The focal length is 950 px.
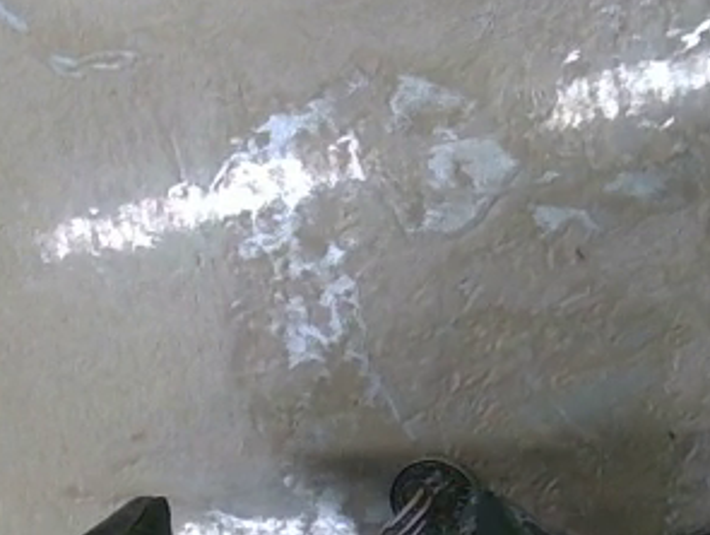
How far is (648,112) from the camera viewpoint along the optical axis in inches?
5.44

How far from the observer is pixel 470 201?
0.148 meters

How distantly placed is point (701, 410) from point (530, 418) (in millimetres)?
25

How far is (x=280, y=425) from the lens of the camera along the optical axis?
0.163 m

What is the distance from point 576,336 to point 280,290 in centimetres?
4.9

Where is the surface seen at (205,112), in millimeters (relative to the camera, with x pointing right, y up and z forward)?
(-25, 25, 162)

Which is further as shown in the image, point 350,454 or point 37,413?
point 37,413

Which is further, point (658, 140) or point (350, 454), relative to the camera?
point (350, 454)

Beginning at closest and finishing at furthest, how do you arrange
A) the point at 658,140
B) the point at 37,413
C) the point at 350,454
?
the point at 658,140, the point at 350,454, the point at 37,413

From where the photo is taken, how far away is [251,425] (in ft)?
0.541

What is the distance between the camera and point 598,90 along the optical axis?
140 millimetres

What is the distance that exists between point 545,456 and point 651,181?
44mm

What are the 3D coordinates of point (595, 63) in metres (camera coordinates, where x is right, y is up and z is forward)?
(0.034, 0.028, 0.140)

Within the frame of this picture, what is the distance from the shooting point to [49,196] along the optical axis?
0.574ft

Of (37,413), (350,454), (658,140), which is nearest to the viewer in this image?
(658,140)

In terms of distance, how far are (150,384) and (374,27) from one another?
7.3cm

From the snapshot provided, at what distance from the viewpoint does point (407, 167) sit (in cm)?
15.1

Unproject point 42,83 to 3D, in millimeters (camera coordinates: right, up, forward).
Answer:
(-56, 32, 173)

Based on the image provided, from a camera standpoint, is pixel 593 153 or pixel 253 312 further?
pixel 253 312

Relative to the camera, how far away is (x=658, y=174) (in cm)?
13.8

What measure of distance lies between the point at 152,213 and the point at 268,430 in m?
0.043

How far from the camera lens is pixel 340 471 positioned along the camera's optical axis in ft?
0.524

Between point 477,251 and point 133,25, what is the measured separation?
0.070 meters
